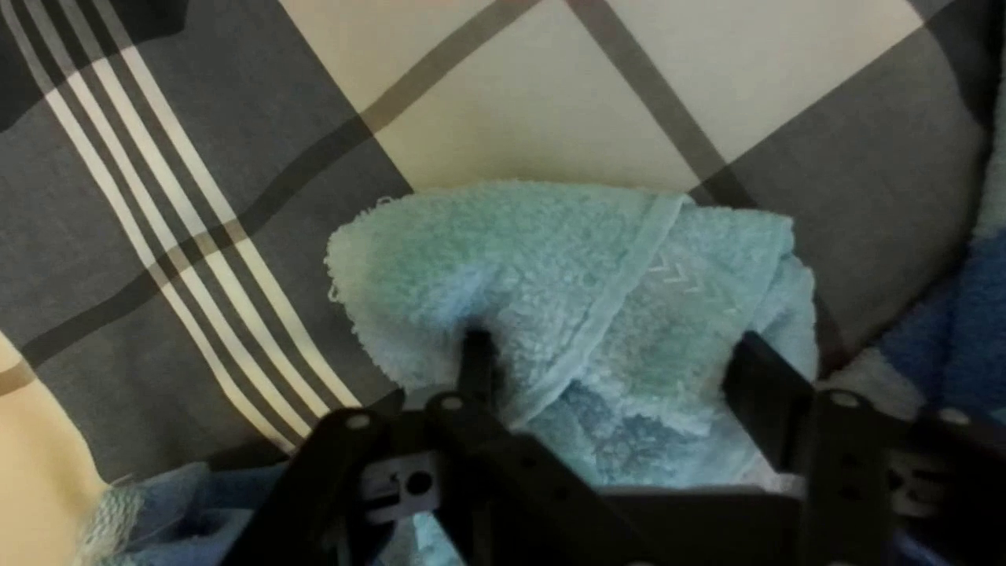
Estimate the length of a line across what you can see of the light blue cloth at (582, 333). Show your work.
True size ≈ 13.5 cm
Edges: (352, 323), (817, 345)
Size in pixels = √((817 - 352)² + (345 - 323)²) = 466 px
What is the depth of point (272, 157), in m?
0.198
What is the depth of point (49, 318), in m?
0.208
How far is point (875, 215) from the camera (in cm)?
18.2
